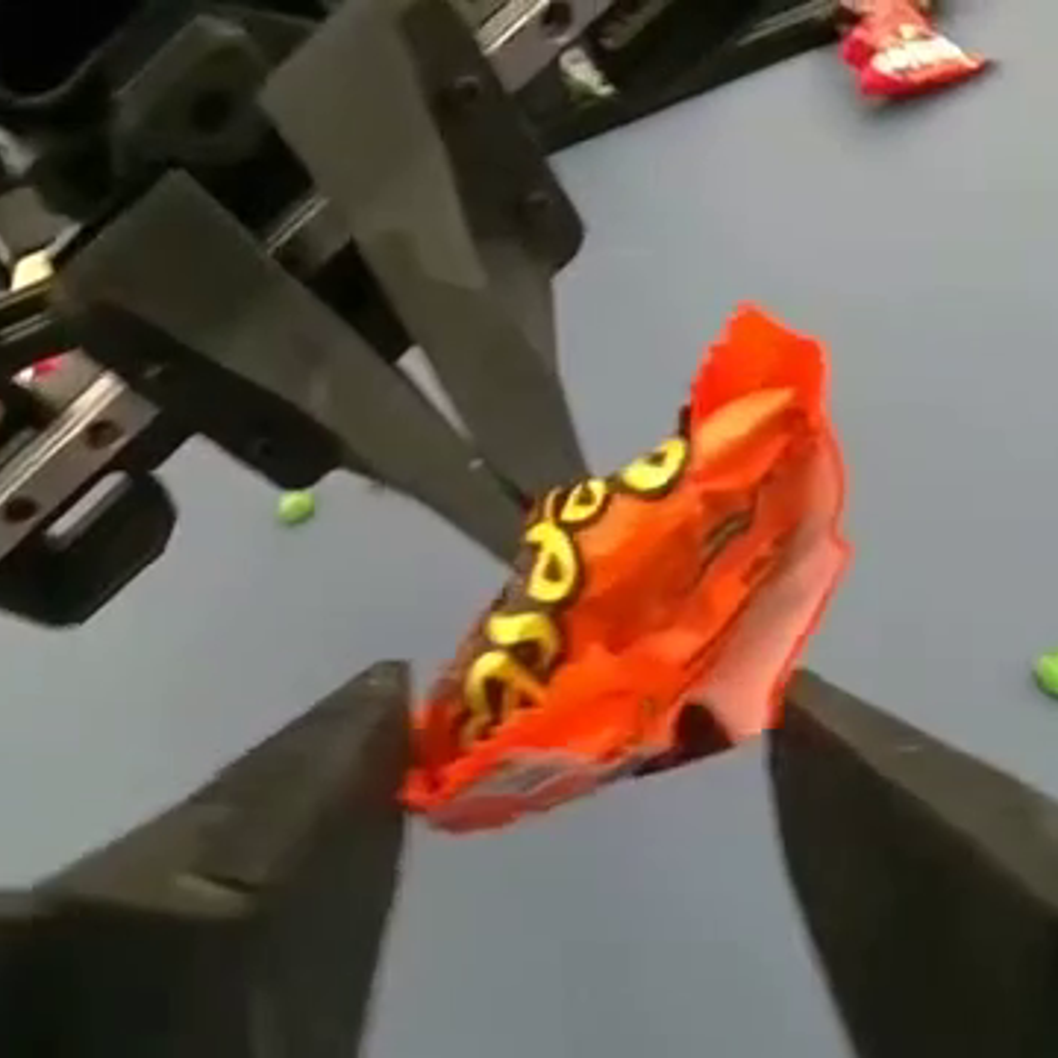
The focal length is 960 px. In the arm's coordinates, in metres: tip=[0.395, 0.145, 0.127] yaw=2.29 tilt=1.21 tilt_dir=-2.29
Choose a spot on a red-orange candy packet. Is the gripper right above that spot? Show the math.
Red-orange candy packet: at (615, 674)
Going straight down, the gripper lands at: (601, 696)
Offset right in the image: about 0.005 m
Offset up in the image: about -0.008 m (measured parallel to the ground, though from here the point appears above the landing spot)
Image right, in the arm's axes = (cos(yaw), sin(yaw)) = (cos(2.29), sin(2.29)) = (-0.659, 0.752)
Image up, in the arm's axes = (-sin(yaw), cos(yaw)) = (-0.752, -0.659)
Move = offset right * image right + offset up * image up = 0.005 * (-0.659, 0.752) + (-0.008) * (-0.752, -0.659) = (0.003, 0.009) m
Goal = tip + move = (0.395, 0.145) + (0.003, 0.009) = (0.398, 0.154) m
Distance to move = sqrt(0.003^2 + 0.009^2) = 0.009 m
Lined up (within 0.02 m)? 0.009 < 0.02, so yes
